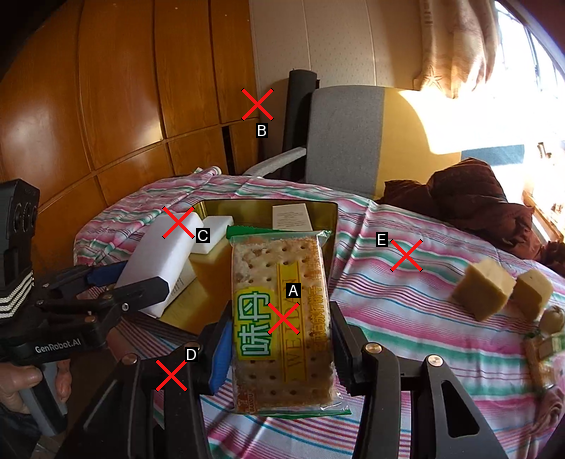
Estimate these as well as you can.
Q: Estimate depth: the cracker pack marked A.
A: 9.6 cm
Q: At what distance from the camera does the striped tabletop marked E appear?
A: 30.6 cm
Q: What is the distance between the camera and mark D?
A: 5.8 cm
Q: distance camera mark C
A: 17.8 cm
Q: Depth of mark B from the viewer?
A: 127.2 cm
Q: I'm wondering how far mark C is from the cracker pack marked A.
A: 13.5 cm
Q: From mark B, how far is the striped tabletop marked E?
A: 144.7 cm
